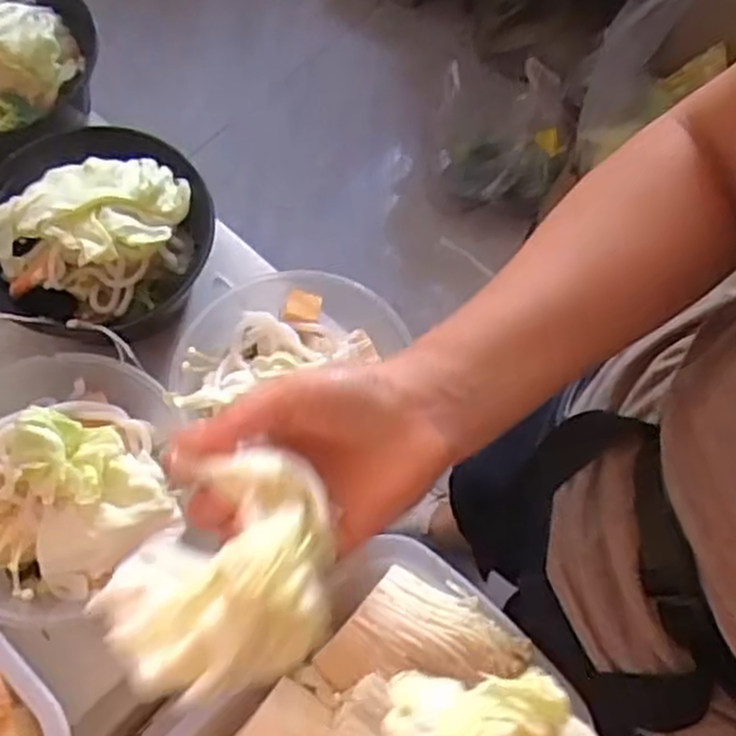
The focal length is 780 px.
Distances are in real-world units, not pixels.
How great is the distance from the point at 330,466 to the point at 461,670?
226 millimetres

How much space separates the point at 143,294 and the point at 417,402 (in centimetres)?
28.0

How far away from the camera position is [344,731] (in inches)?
18.98

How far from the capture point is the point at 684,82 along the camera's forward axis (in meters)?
1.343

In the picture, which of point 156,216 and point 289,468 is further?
point 156,216

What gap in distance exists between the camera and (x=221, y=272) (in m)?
0.617

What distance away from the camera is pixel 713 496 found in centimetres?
37.6

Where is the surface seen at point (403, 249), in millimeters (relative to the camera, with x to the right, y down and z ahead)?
(79, -266, 1760)

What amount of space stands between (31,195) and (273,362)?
0.204 metres

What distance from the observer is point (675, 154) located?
388 mm

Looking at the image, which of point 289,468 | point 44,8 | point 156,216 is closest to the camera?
point 289,468

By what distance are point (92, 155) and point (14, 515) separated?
26.0cm

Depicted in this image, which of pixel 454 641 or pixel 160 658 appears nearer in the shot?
pixel 160 658

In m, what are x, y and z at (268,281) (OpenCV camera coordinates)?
(-0.069, -0.060, 0.541)

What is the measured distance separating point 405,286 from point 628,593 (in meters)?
1.413

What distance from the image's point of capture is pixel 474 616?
52.6 cm

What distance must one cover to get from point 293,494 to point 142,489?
0.165 meters

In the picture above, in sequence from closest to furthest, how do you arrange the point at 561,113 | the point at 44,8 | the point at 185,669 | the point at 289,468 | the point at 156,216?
the point at 185,669, the point at 289,468, the point at 156,216, the point at 44,8, the point at 561,113

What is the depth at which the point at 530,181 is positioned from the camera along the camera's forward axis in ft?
5.236

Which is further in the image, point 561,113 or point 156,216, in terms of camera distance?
point 561,113

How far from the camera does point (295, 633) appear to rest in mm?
315

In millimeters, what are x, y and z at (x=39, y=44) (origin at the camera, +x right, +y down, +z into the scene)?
(-256, -252, 602)

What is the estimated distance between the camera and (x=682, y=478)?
398 millimetres
